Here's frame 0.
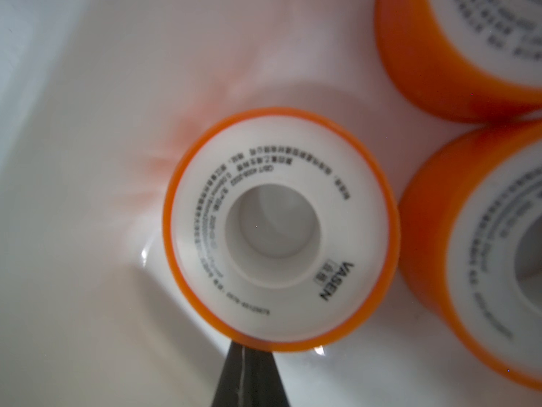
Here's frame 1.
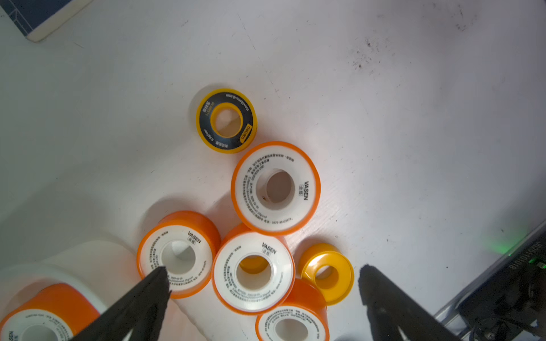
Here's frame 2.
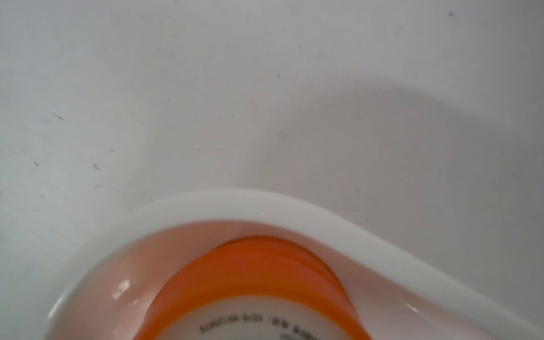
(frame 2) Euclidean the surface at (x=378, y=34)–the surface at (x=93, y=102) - 0.112m
